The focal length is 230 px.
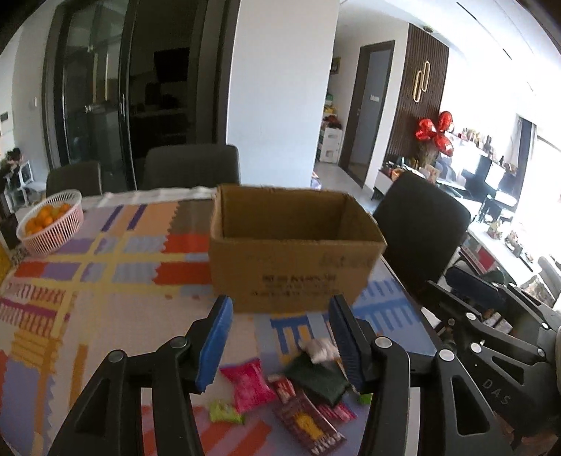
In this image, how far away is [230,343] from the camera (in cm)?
28.7

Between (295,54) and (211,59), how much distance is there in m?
0.530

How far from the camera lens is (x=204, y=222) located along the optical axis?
20.84 inches

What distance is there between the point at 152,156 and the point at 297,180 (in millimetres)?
1041

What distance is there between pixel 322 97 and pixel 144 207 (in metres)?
1.213

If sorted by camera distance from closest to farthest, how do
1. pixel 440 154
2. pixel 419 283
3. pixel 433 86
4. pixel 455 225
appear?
pixel 455 225 < pixel 419 283 < pixel 433 86 < pixel 440 154

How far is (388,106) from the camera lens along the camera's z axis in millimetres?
2124

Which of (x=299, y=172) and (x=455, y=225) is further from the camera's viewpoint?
(x=299, y=172)

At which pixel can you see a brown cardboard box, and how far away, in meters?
(294, 245), 0.258 meters

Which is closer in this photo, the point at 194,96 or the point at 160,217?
the point at 160,217

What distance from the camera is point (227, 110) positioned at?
1.197 metres

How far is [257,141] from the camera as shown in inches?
53.08

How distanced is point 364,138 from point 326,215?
3.399 meters

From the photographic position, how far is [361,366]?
65 mm

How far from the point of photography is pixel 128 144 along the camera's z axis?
1.253 meters

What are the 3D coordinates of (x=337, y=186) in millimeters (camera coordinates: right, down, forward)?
(724, -532, 2801)

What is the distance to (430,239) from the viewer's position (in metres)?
0.654

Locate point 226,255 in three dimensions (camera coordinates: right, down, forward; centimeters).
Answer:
(-6.3, 3.2, 25.6)
